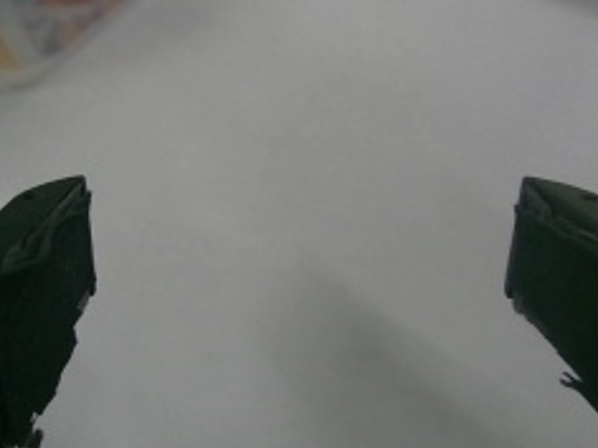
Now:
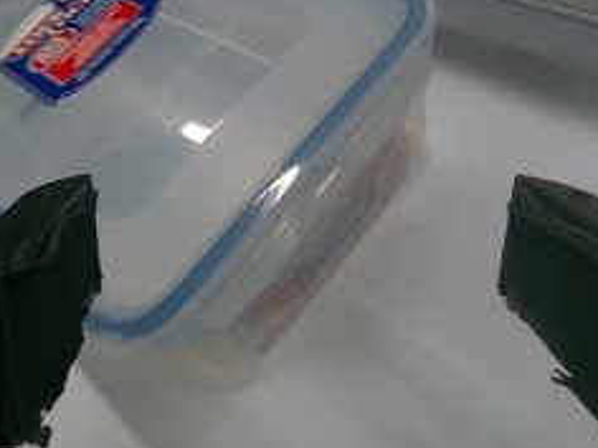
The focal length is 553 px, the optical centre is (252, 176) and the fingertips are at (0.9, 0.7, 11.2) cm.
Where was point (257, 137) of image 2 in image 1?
out of view
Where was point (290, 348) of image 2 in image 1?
[82, 63]
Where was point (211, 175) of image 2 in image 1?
out of view
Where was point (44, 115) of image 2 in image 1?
out of view
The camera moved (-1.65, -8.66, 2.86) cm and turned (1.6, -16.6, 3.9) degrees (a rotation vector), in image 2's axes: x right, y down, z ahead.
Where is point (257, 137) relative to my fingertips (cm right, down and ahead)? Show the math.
Match in image 1: out of view, so can't triangulate
Depth ~ 13.6 cm
Right of the camera = (x - centre x) * depth / focal length = (257 - 252) * 13.6 / 553 = 0.1 cm
Down from the camera = (y - centre y) * depth / focal length = (137 - 176) * 13.6 / 553 = -1.0 cm
From the fingertips = (right, down, depth) - fingertips = (0.1, -1.0, 13.6) - (0.9, 0.7, 11.2) = (-0.8, -1.7, 2.4) cm
If I closed now, would that point be between the fingertips? no
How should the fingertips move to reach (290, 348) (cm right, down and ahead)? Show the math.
Match in image 1: (82, 63)
Lens distortion: small
Corrected for the turn = (82, 63) rotated by (-1.6, 16.6, -3.9) degrees = (241, 90)
Parallax in y = 90 - 348 = -258 px
Pixels from centre = 90 - 176 = -86 px
Depth = (focal length * move down - pixels from centre * move ahead) / parallax = (553 * (-8.66) - (-86) * 2.86) / (-258) = (-4788.98 - (-245.96)) / (-258) = -4543.02 / (-258) = 17.6 cm
Right of the camera = (x - centre x) * depth / focal length = (290 - 252) * 17.6 / 553 = 1.2 cm
Down from the camera = (y - centre y) * depth / focal length = (348 - 176) * 17.6 / 553 = 5.5 cm
From the fingertips = (right, down, depth) - fingertips = (1.2, 5.5, 17.6) - (0.9, 0.7, 11.2) = (0.3, 4.8, 6.4) cm
If I closed now, would that point be between the fingertips? no
